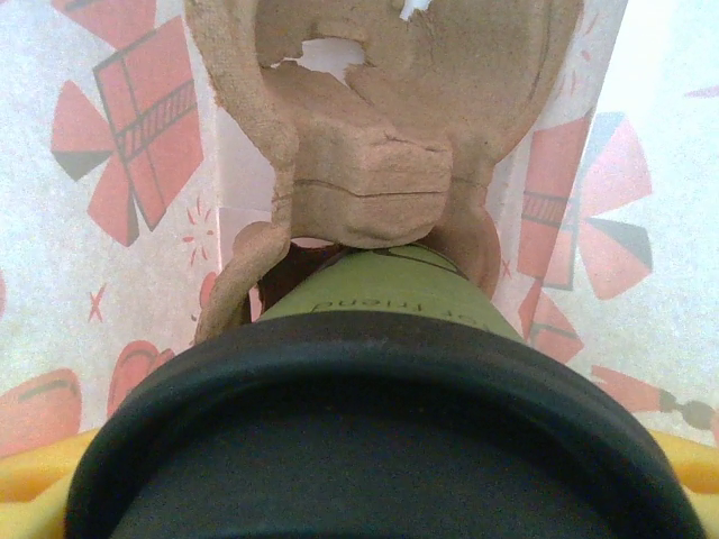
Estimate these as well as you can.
the point at x=208, y=248 camera distance - 17.9 centimeters
the point at x=510, y=91 observed depth - 13.6 centimeters
deeper object, the point at x=97, y=512 vs the point at x=435, y=192 - the point at x=435, y=192
